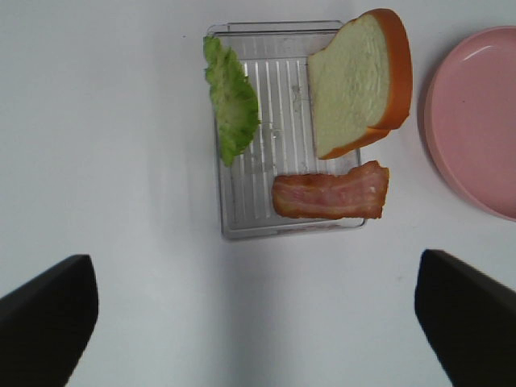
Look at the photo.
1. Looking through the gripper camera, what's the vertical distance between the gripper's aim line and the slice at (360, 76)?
up 34mm
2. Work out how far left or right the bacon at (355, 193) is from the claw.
right 95mm
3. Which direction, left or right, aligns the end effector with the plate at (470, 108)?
right
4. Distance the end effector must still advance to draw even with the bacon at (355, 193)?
around 234mm
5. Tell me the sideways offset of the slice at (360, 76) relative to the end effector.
right 86mm
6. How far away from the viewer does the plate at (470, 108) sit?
around 437mm
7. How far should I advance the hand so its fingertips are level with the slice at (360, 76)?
around 223mm
